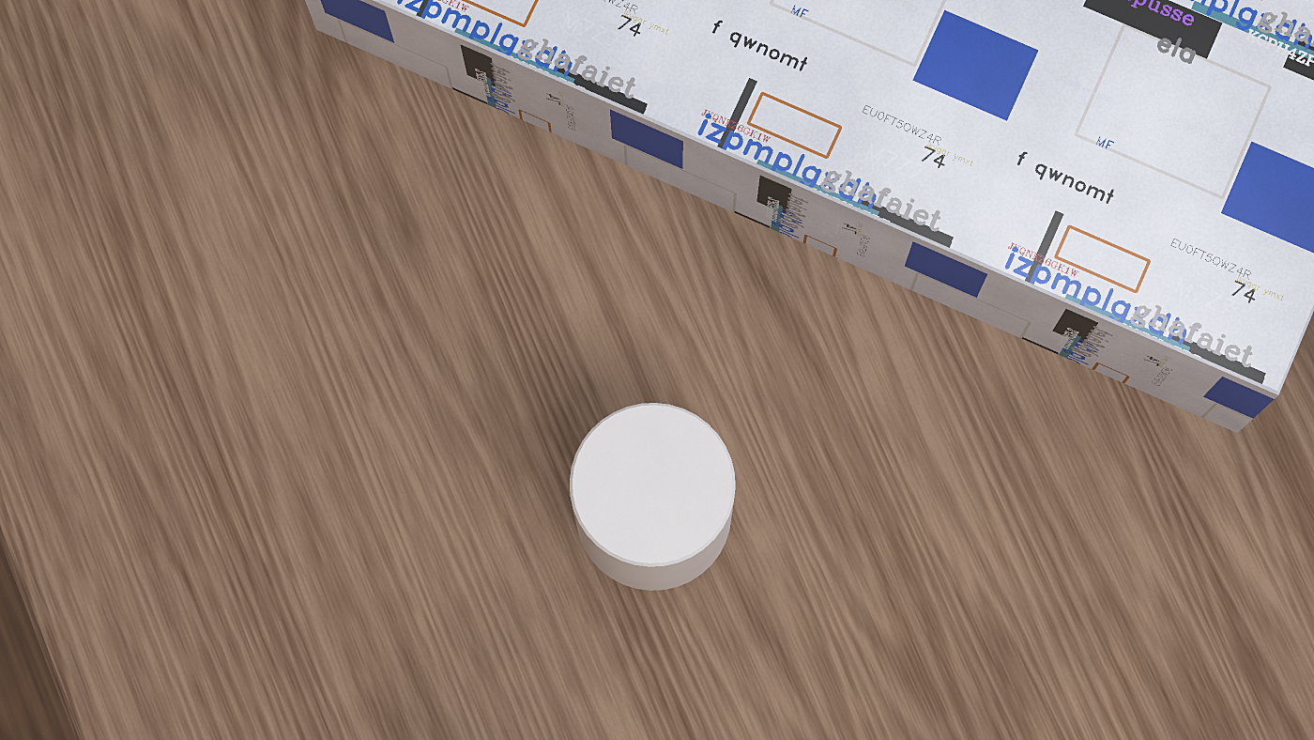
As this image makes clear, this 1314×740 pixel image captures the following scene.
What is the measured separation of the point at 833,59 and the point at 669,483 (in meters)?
0.126

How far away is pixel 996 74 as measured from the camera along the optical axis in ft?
2.530

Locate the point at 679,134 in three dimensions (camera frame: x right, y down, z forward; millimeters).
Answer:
(6, -64, 770)

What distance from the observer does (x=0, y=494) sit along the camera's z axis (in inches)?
31.74

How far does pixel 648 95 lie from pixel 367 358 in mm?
117

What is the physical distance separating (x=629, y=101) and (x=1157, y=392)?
0.174 meters

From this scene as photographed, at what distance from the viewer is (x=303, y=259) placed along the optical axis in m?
0.820

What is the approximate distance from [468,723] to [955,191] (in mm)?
202

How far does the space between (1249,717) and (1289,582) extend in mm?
40

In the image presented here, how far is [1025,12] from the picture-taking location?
2.541 feet

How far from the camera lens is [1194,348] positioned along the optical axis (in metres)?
0.755

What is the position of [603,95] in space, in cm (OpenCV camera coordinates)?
(-1.5, -7.5, 77.0)

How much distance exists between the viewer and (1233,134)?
2.517ft

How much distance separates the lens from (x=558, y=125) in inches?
32.10

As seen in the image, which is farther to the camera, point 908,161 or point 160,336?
point 160,336

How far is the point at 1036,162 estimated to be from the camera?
0.766 m

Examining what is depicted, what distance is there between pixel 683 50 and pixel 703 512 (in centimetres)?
12.8

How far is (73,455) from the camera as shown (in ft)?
2.652

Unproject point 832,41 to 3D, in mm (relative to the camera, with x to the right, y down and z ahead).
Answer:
(48, -90, 773)
